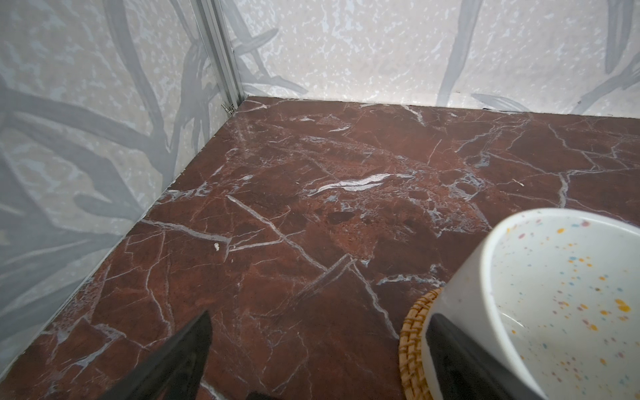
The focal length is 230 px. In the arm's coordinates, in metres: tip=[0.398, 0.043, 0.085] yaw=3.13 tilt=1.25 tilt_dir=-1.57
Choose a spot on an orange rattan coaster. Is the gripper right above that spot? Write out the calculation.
Orange rattan coaster: pixel (413, 339)
Going straight down, the gripper lands at: (323, 369)
Offset right in the image ≈ 0.062 m
Offset up in the image ≈ 0.013 m
Image right, in the arm's axes = (cos(yaw), sin(yaw)) = (cos(3.13), sin(3.13)) = (-1.000, 0.012)
Image up, in the arm's axes = (-sin(yaw), cos(yaw)) = (-0.012, -1.000)
Move = offset right × image right + offset up × image up = 0.062 × (-1.000, 0.012) + 0.013 × (-0.012, -1.000) = (-0.062, -0.012) m
Goal = tip + move = (0.398, 0.043) + (-0.062, -0.012) = (0.336, 0.031) m
Length of the move = √((-0.062)² + (-0.012)²) = 0.063 m
Lined up (within 0.02 m)? 0.063 ≥ 0.02, so no
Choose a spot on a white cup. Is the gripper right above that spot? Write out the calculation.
White cup: pixel (554, 294)
Going straight down, the gripper lands at: (323, 369)
Offset right in the image ≈ 0.119 m
Offset up in the image ≈ 0.015 m
Image right, in the arm's axes = (cos(yaw), sin(yaw)) = (cos(3.13), sin(3.13)) = (-1.000, 0.012)
Image up, in the arm's axes = (-sin(yaw), cos(yaw)) = (-0.012, -1.000)
Move = offset right × image right + offset up × image up = 0.119 × (-1.000, 0.012) + 0.015 × (-0.012, -1.000) = (-0.119, -0.014) m
Goal = tip + move = (0.398, 0.043) + (-0.119, -0.014) = (0.279, 0.029) m
Length of the move = √((-0.119)² + (-0.014)²) = 0.120 m
Lined up (within 0.02 m)? 0.120 ≥ 0.02, so no
